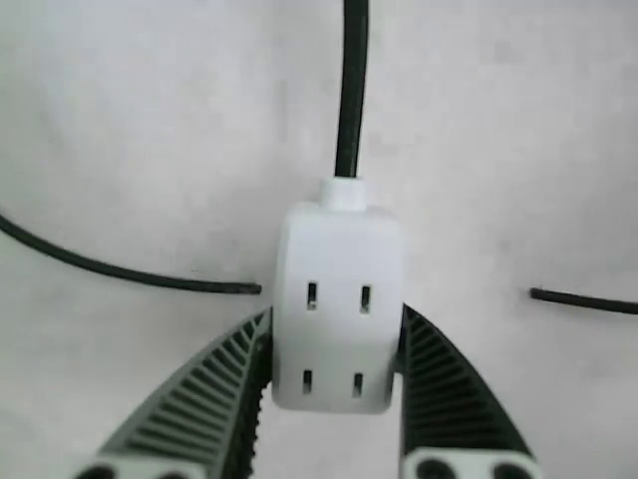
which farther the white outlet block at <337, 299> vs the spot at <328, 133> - the spot at <328, 133>
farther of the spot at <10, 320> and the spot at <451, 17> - the spot at <10, 320>
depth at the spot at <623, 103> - 0.12 m
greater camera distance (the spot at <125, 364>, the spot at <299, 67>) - the spot at <125, 364>
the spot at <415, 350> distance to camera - 0.10 m
